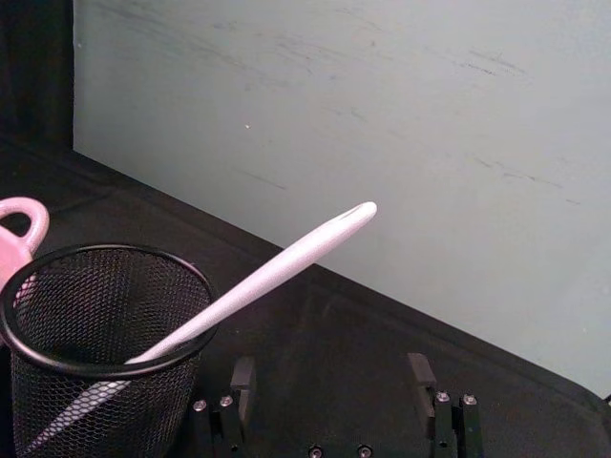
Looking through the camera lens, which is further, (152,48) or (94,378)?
(152,48)

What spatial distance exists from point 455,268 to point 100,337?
0.631 m

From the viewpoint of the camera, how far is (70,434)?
15.3cm

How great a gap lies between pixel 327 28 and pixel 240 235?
1.337ft

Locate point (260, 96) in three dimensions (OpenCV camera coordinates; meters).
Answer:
(-0.083, -0.249, 0.703)

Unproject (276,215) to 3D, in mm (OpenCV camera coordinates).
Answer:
(-59, -30, 780)

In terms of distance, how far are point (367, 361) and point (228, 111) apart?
567mm

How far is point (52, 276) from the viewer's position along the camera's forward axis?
183mm

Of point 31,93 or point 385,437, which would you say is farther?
point 31,93

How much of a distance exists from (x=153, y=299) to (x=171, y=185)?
66.1 cm

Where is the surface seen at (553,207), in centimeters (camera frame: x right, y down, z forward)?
(41.2, -3.7, 61.8)

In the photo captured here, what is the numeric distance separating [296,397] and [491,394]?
19.2 centimetres

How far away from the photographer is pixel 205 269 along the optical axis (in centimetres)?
37.1

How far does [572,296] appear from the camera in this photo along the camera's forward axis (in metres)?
0.657

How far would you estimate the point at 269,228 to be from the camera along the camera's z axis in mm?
796

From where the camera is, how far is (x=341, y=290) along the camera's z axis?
0.408m

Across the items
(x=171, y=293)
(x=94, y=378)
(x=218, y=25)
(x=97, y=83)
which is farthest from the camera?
(x=97, y=83)

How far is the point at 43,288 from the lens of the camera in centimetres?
18.0

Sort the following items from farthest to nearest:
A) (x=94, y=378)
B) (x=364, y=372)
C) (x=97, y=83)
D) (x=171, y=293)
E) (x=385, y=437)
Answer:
(x=97, y=83)
(x=364, y=372)
(x=385, y=437)
(x=171, y=293)
(x=94, y=378)

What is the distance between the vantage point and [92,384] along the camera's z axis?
14.0 centimetres

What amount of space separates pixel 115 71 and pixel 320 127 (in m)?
0.453

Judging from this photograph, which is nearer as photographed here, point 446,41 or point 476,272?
point 446,41

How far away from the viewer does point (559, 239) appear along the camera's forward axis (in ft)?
2.073
